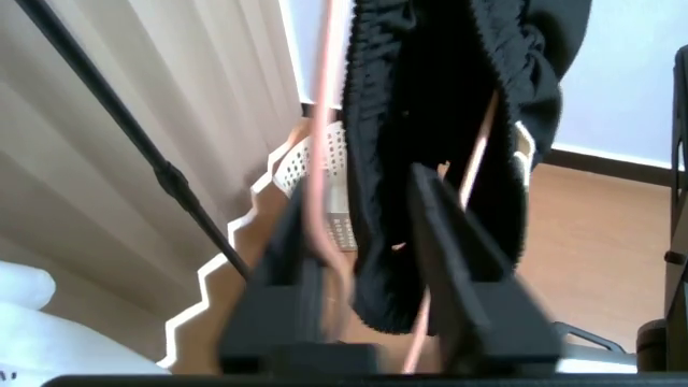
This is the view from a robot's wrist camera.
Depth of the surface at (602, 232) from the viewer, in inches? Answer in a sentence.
Looking through the camera, the surface at (602, 232) is about 54.1 in away.

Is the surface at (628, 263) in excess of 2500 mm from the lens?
No

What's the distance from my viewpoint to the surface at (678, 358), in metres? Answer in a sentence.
Looking through the camera, the surface at (678, 358) is about 0.275 m away.

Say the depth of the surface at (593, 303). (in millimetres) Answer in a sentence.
Along the camera's viewing axis, the surface at (593, 303) is 1216 mm out.

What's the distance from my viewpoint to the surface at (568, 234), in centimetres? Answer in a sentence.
Along the camera's viewing axis, the surface at (568, 234) is 139.0 cm out.

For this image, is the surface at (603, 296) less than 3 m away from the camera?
Yes

